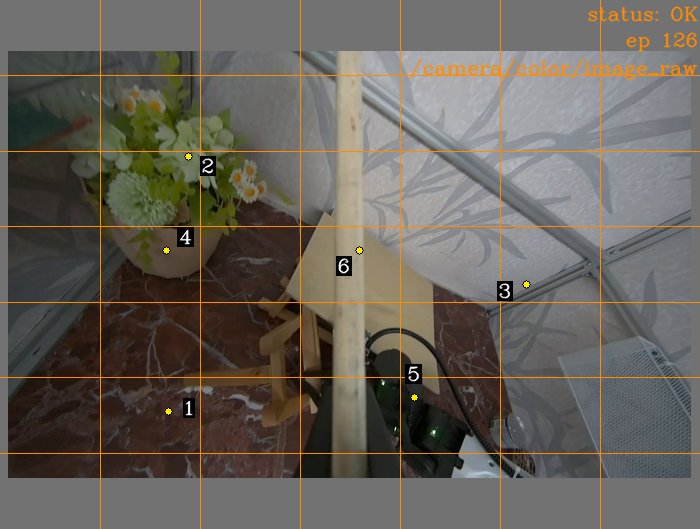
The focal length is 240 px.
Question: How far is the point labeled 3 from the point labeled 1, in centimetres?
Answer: 110.9

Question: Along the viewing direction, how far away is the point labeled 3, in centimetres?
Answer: 90.7

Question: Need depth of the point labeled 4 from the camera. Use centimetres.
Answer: 39.0

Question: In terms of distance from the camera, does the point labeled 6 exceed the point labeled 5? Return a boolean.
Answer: False

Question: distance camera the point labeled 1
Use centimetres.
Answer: 39.1

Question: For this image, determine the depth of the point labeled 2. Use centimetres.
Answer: 27.3

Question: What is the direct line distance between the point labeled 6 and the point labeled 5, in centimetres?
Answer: 34.9

